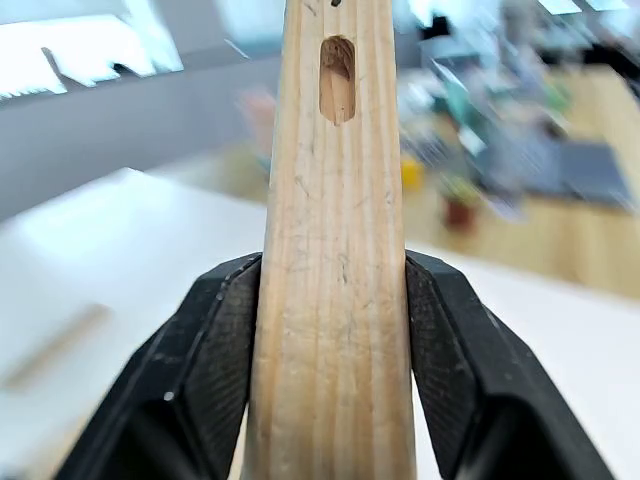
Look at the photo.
Which is nearer in depth, pixel x=339, y=31 or pixel x=384, y=453?
Answer:
pixel x=384, y=453
what depth is pixel x=368, y=258 at
I need it in inches. Leave out the unit.
Answer:
3.4
i need the depth for pixel x=403, y=368
I need it in inches. Leave out the unit.
Answer:
3.0
Please verify whether the lens is less than 2 inches from pixel x=369, y=402.
Answer:
no
I'd like the distance from the camera to pixel x=272, y=452. I need it in inches. Leave out the unit.
Answer:
2.8
What is the distance between pixel x=339, y=31 and pixel x=369, y=402, measured point to point, in inches? Leave out the unit.
Answer:
4.6
How far away does pixel x=330, y=438 sit from the point where this was shot, in inches? Leave out the unit.
Answer:
2.8
What distance is there between pixel x=368, y=258 and pixel x=384, y=453, in inches? Leave out the unit.
Answer:
1.9
